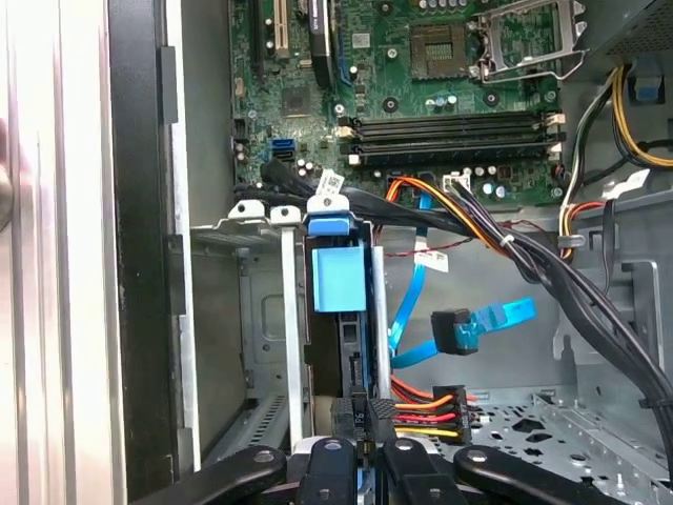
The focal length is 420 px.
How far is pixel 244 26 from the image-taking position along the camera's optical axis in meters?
0.320

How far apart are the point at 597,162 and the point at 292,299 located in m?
0.270

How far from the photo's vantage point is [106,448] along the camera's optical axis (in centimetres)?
33.9

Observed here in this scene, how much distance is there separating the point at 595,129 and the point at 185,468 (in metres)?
0.344

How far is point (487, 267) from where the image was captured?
32.6 cm

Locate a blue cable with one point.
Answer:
(463, 327)

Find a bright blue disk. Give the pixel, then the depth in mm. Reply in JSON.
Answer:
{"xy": [339, 279], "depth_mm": 173}

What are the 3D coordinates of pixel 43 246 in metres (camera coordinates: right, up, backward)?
(-0.243, 0.009, -0.346)

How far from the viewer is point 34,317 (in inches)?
13.56

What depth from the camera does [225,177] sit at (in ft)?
0.944

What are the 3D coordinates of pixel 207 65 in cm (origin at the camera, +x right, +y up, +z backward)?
(-7.9, 12.0, -26.0)

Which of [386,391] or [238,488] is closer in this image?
[238,488]

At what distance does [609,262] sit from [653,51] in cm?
15.5

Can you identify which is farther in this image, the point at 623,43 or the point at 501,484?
the point at 623,43

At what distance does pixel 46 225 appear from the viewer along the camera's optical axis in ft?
1.136

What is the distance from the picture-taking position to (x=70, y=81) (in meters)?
0.349

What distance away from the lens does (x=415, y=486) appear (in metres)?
0.090

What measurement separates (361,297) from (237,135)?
194 mm

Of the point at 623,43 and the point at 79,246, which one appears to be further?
the point at 79,246
